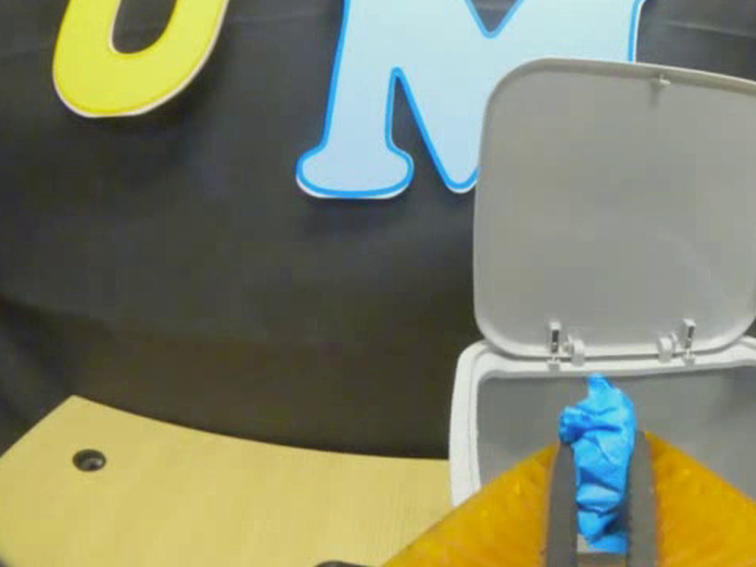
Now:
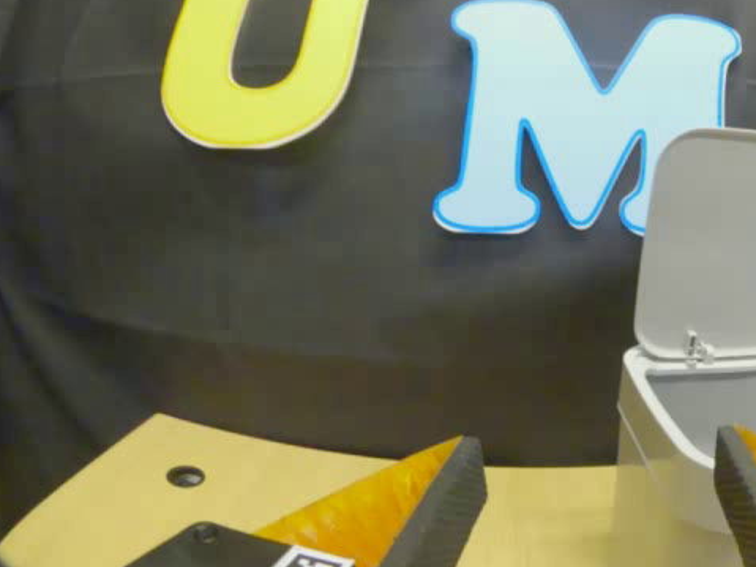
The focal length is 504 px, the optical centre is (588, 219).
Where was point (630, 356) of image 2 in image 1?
[471, 353]
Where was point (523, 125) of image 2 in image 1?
[395, 75]
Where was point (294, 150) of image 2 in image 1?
[168, 116]
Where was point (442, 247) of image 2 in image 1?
[315, 215]
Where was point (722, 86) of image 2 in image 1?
[634, 27]
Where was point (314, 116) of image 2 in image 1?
[182, 76]
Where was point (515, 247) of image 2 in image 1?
[392, 214]
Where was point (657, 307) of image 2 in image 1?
[504, 288]
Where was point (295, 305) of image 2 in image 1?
[175, 282]
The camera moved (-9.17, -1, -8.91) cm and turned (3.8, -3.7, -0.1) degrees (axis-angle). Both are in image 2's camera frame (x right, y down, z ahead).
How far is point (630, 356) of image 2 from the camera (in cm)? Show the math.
Match in image 1: (471, 353)
Lens distortion: too large to triangulate
Estimated depth ≈ 41.0 cm
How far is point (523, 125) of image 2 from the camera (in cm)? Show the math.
Match in image 1: (395, 75)
Lens distortion: too large to triangulate
Estimated depth ≈ 61.4 cm
